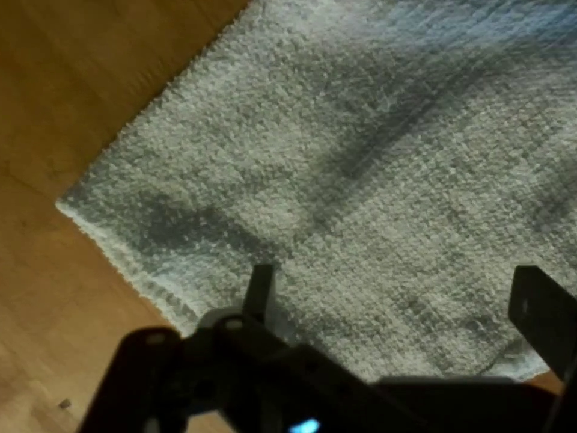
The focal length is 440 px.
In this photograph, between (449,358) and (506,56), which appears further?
(449,358)

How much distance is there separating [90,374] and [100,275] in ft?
0.168

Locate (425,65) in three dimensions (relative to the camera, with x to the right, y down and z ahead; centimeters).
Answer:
(5.3, -5.8, 16.8)

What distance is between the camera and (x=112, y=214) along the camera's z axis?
0.193m

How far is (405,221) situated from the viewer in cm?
18.2

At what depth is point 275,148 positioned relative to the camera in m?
0.178

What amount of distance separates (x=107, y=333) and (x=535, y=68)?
0.214m

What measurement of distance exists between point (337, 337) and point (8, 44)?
0.178 metres

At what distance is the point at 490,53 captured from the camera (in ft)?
0.541

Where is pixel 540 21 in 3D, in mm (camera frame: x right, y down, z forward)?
(94, -73, 161)

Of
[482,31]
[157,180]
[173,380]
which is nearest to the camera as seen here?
[173,380]

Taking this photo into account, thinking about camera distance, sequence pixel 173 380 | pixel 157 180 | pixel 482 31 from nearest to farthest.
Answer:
pixel 173 380
pixel 482 31
pixel 157 180

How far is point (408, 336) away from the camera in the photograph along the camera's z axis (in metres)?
0.195

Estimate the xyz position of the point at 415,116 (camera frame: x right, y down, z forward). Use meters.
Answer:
(0.050, -0.039, 0.172)

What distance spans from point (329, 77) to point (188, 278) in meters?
0.103

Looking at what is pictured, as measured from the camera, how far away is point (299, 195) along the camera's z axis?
182mm

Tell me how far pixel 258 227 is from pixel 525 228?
111 millimetres

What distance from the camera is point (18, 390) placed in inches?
8.57

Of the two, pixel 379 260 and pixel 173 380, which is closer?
pixel 173 380

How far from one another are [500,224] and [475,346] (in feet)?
0.192

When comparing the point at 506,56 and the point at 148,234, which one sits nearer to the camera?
the point at 506,56

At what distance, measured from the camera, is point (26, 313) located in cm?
20.7

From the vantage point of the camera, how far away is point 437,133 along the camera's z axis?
0.565 ft
